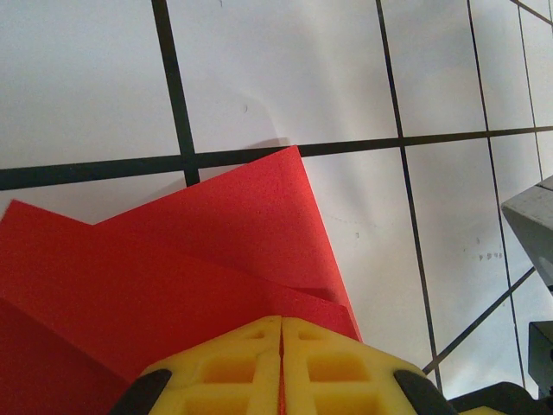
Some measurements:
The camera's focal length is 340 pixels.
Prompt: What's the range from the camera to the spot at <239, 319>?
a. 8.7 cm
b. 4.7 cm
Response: a

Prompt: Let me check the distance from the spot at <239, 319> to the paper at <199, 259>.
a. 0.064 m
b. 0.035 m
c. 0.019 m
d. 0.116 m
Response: c

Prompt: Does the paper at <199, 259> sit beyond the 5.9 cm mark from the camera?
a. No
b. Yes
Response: b

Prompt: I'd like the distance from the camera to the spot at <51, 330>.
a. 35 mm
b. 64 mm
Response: b

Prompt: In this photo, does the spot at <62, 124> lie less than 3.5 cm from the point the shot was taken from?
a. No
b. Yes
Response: a

